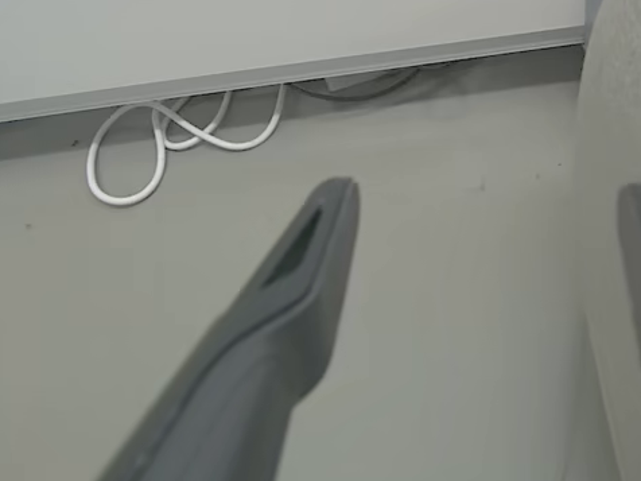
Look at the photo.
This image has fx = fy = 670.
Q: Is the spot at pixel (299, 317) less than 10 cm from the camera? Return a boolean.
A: true
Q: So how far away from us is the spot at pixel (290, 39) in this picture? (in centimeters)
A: approximately 62.9 cm
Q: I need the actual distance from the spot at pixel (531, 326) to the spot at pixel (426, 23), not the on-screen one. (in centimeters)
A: approximately 30.0 cm
